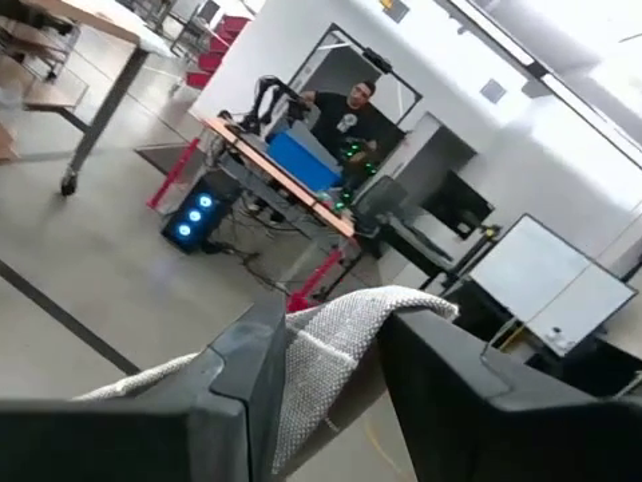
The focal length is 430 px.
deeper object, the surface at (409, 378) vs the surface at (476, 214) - the surface at (476, 214)
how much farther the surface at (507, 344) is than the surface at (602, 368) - 0.47 m
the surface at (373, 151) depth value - 3.53 m
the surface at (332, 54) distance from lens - 3.56 m
